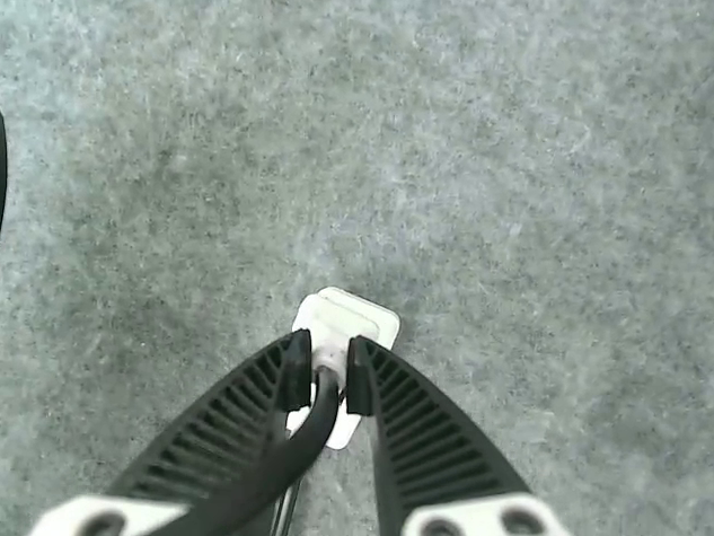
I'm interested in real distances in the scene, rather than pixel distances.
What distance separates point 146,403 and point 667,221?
19.9 centimetres

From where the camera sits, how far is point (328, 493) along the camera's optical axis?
18.5 cm

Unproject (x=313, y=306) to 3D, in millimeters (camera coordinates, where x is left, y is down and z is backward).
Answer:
(14, 12, -160)

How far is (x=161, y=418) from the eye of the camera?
0.191m

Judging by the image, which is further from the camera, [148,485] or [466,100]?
[466,100]

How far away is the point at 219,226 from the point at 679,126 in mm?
169

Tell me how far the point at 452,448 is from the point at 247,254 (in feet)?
0.388

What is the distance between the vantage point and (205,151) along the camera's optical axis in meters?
0.191

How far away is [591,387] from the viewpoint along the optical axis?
178 millimetres

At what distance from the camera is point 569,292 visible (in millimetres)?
179

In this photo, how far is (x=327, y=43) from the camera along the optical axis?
187 mm

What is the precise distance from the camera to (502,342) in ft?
0.593

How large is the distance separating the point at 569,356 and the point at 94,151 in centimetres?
19.0

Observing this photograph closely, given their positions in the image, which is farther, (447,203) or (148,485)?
(447,203)

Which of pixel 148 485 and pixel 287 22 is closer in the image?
pixel 148 485

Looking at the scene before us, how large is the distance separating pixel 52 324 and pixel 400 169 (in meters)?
0.143

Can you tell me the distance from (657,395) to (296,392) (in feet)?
0.446

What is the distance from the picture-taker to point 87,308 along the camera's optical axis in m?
0.194

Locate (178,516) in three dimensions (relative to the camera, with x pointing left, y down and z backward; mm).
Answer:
(25, 36, -74)

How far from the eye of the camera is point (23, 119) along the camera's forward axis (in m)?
0.197

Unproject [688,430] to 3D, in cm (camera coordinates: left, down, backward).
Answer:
(-11.6, 5.7, -17.5)
